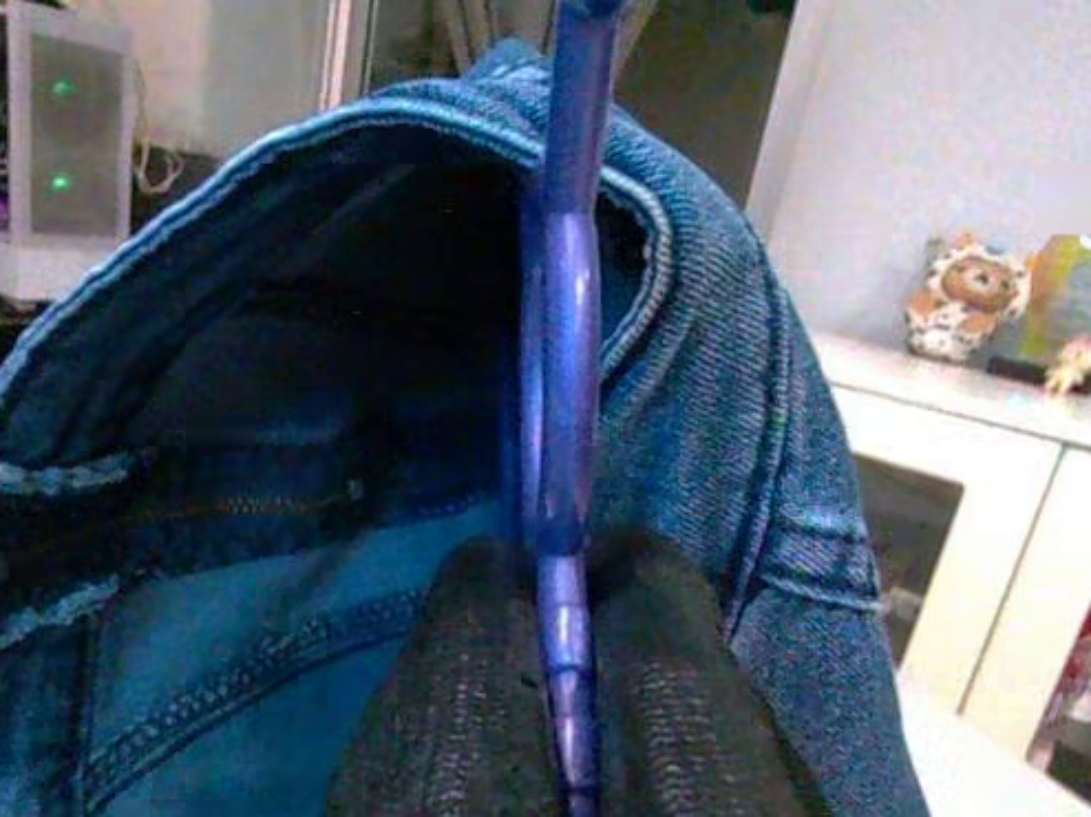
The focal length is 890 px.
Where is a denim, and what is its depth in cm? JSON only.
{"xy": [230, 453], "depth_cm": 16.0}
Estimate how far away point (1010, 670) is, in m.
0.84
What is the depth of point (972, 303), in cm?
107.7
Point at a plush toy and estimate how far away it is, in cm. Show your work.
Pixel: (977, 288)
Edge pixels: (927, 281), (1008, 322)
Size in pixels = sqrt((1008 - 927)**2 + (322 - 281)**2) = 91 px
Actual size ~ 10.4 cm
Depth = focal length * actual size / size in pixels = 890 * 10.4 / 91 = 101.7 cm
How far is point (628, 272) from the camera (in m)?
0.10
